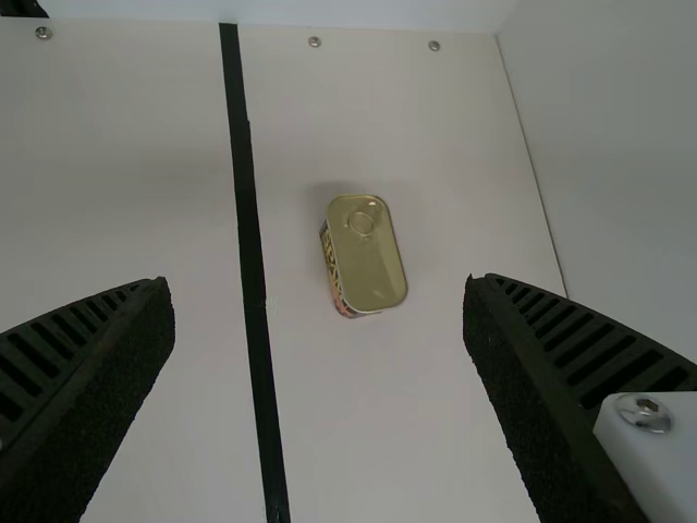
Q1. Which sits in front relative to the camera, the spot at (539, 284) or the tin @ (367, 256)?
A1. The tin @ (367, 256) is nearer the lens.

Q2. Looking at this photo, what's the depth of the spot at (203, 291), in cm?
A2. That's 36.3 cm.

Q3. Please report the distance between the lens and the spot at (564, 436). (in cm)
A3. Maybe 6.3 cm.

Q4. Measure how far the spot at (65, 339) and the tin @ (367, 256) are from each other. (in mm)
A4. ~279 mm

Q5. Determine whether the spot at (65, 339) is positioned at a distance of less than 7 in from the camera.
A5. yes

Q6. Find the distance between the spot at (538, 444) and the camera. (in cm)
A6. Roughly 7.3 cm from the viewpoint.

